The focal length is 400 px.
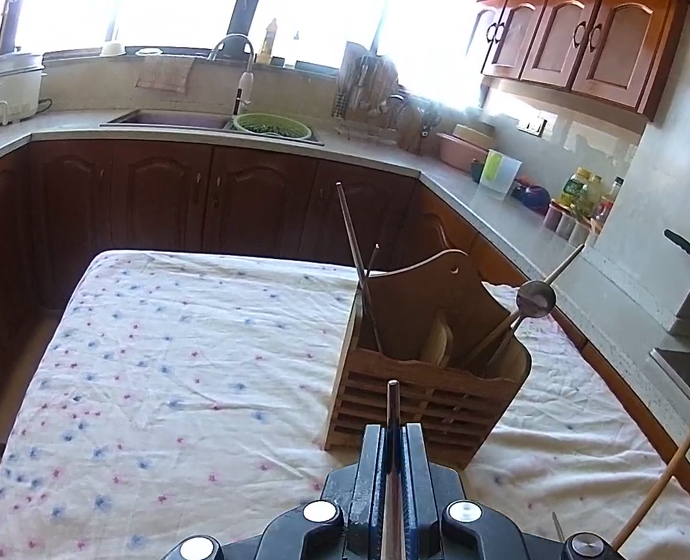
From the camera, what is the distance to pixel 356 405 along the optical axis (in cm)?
31.2

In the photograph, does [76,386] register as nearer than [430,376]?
No

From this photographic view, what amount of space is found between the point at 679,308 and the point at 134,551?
1.05m

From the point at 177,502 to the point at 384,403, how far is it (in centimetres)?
18.7

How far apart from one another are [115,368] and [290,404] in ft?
0.62

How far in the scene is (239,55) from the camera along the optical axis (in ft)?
5.12

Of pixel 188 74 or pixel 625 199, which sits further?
pixel 188 74

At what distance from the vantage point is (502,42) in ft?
4.60

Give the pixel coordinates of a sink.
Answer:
[176, 117]

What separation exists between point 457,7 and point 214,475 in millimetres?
2220

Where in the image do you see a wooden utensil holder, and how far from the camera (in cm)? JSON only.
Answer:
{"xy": [421, 382], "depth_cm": 29.7}

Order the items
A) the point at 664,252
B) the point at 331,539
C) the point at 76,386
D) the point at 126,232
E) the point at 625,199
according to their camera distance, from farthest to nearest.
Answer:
the point at 126,232 > the point at 625,199 > the point at 664,252 > the point at 76,386 > the point at 331,539

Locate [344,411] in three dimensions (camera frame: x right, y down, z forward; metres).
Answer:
(-0.002, 0.107, 0.315)

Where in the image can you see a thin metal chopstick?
(392, 531)

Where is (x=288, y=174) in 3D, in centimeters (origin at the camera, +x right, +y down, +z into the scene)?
(-19.5, -36.1, 131.7)

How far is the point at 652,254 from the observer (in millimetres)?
775

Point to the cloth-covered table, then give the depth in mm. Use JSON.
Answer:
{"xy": [163, 402], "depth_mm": 339}

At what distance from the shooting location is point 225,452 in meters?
0.31

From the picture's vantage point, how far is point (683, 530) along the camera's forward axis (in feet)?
0.92

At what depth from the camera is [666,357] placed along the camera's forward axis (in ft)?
1.76

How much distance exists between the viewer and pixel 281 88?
5.370 ft
